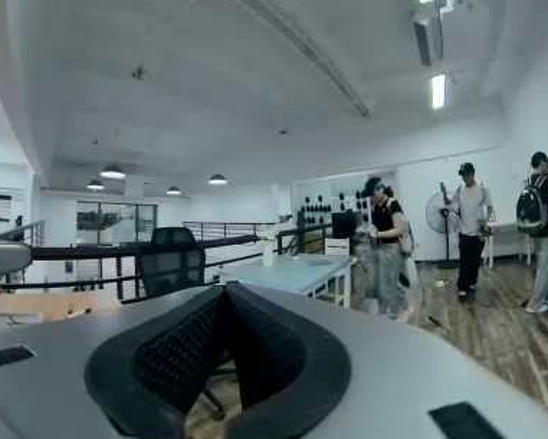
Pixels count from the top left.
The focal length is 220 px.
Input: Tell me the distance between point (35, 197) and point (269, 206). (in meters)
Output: Straight line: 6.624 m.
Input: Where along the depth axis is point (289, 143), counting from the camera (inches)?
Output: About 231.8 in from the camera.
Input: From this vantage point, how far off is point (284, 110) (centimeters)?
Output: 448.0 cm or so.
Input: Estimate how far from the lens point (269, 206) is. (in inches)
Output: Roughly 266.0 in from the viewpoint.
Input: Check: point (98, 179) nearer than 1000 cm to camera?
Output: yes
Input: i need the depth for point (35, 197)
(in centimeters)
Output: Estimated at 350.7 cm.
